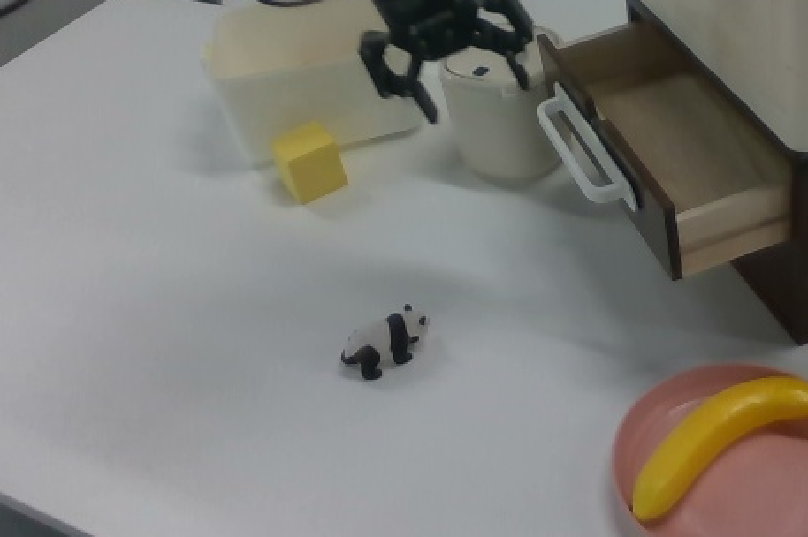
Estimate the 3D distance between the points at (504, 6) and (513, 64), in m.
0.061
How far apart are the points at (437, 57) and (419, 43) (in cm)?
2.6
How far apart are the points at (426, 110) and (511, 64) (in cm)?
9.1
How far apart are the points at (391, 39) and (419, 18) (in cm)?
5.4
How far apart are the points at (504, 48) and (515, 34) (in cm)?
1.7
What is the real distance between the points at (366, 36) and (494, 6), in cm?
11.8
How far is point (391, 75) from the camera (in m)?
0.969
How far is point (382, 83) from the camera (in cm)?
95.0
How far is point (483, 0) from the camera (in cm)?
91.4
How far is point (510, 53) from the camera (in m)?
0.937
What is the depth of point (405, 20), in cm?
88.5
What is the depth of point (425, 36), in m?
0.919
